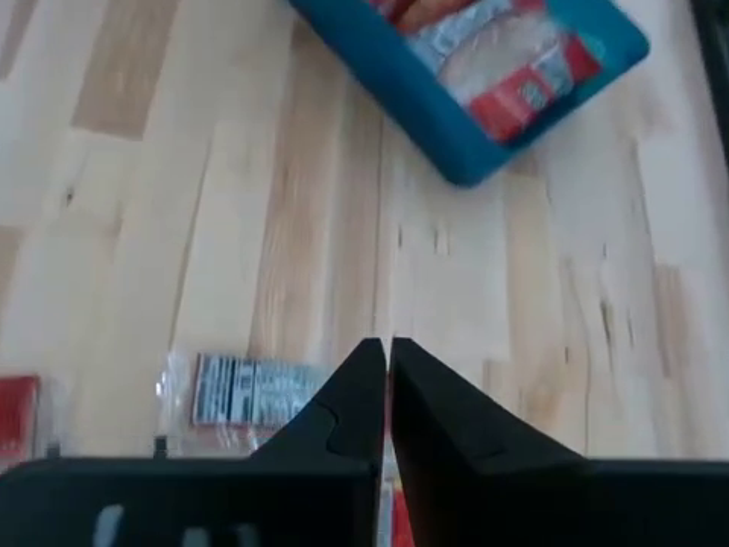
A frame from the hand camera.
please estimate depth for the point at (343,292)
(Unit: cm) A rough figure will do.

32

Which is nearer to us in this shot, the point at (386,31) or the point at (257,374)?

point at (257,374)

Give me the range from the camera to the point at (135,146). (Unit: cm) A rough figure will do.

32

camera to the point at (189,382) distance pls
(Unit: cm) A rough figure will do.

27

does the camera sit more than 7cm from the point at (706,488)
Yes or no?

No.

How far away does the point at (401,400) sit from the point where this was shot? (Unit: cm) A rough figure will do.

9

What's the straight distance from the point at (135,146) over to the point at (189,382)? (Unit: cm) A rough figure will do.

16

